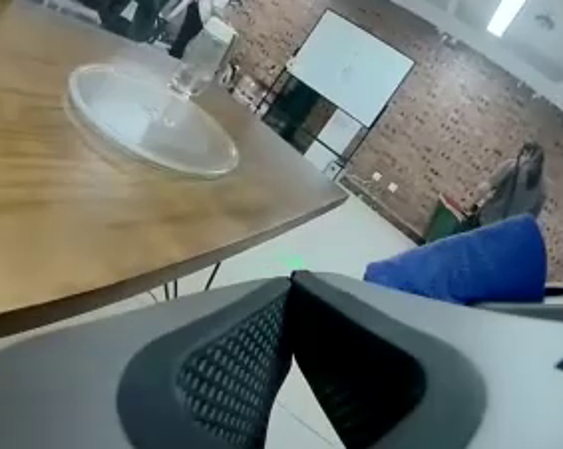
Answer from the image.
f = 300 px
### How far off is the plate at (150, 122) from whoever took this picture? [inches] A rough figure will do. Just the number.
14

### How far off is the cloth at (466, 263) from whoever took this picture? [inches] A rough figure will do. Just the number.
8

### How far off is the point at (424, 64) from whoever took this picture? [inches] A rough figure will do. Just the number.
122

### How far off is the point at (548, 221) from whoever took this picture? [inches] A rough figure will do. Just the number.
125

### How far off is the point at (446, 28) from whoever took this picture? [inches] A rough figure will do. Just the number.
114

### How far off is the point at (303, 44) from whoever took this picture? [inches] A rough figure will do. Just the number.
114

